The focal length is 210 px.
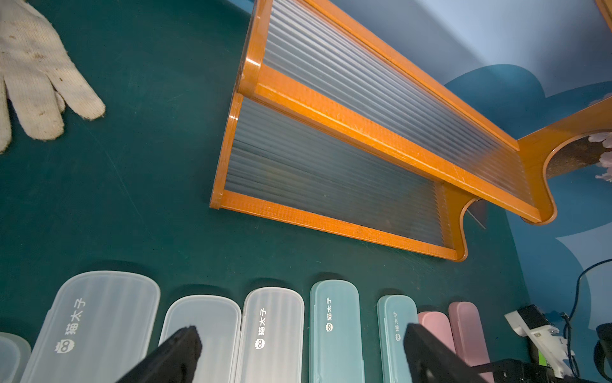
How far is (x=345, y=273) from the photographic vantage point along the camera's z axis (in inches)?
12.88

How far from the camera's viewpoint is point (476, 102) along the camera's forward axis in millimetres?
526

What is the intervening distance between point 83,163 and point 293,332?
0.28 metres

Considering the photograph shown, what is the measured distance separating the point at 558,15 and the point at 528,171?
10.59 inches

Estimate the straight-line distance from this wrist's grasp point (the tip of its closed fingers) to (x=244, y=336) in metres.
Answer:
0.17

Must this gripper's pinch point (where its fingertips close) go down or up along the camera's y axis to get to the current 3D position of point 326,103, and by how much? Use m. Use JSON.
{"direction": "up", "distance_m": 0.130}

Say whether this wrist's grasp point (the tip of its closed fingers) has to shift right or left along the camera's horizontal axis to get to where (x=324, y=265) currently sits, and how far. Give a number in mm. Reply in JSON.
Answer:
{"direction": "right", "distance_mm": 33}

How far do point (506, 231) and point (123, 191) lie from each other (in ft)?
2.88

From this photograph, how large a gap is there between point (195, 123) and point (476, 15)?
1.684 feet

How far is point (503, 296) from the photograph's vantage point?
20.48 inches

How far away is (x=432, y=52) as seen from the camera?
43.4 cm

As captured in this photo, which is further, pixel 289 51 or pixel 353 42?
pixel 353 42

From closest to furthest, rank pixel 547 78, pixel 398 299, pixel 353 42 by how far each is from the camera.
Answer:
pixel 353 42
pixel 398 299
pixel 547 78

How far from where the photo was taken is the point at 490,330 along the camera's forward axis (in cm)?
46.2

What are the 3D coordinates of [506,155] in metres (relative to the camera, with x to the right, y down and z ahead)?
(0.337, -0.080, 0.352)

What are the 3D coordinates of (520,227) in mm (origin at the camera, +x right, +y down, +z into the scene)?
(644, 54, 631)

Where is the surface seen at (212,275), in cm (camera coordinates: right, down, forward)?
(-10.2, 7.2, 24.3)

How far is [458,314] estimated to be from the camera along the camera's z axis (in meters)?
0.41

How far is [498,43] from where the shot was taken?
42.1 centimetres

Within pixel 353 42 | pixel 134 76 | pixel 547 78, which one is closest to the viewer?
pixel 353 42

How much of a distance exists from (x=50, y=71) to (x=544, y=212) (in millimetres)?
663

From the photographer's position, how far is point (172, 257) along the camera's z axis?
0.755 ft

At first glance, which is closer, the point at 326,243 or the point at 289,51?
the point at 289,51

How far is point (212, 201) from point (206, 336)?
0.13 meters

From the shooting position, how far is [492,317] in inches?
18.86

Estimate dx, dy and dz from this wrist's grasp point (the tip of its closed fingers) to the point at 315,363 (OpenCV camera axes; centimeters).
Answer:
(1.6, 12.5, 16.3)
